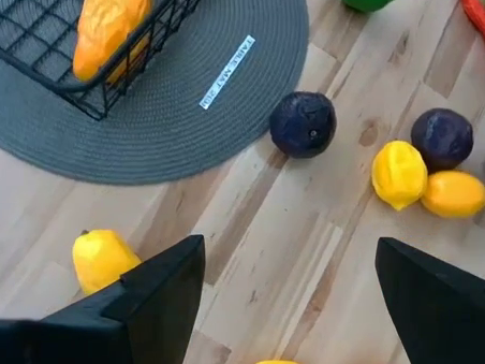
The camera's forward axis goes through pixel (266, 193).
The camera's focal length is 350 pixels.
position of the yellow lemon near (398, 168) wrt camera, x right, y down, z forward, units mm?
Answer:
(129, -25, 340)
